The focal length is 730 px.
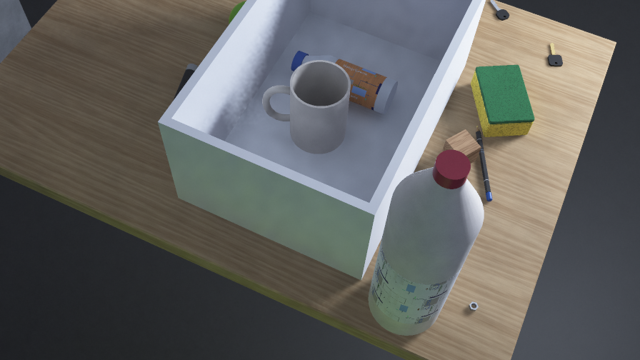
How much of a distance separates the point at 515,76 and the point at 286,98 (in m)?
0.32

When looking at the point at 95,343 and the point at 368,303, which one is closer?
the point at 368,303

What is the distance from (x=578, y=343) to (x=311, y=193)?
125.5cm

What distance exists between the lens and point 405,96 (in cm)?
104.2

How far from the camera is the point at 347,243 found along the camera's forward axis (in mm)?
833

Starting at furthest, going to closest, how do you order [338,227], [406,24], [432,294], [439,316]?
[406,24] > [439,316] > [338,227] > [432,294]

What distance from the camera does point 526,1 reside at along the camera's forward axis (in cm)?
236.7

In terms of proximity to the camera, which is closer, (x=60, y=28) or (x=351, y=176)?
(x=351, y=176)

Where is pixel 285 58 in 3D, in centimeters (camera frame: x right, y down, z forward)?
(-5.1, -17.8, 107.0)

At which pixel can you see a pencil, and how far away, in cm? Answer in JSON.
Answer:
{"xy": [483, 166], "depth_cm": 98.1}

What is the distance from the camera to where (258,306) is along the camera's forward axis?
5.916 feet

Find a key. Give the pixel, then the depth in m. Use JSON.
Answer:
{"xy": [554, 58], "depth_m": 1.087}

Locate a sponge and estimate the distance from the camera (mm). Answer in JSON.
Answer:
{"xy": [501, 101], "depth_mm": 999}

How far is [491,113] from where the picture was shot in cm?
98.7

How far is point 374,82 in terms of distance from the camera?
3.249 feet

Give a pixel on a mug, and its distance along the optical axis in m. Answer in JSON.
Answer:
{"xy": [309, 119], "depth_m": 0.921}

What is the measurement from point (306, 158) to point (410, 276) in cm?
30.6

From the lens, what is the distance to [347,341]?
5.791 feet

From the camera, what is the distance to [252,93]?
40.20 inches

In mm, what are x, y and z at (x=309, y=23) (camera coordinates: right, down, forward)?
(-16, -238, 1107)

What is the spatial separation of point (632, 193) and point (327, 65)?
1.38 meters
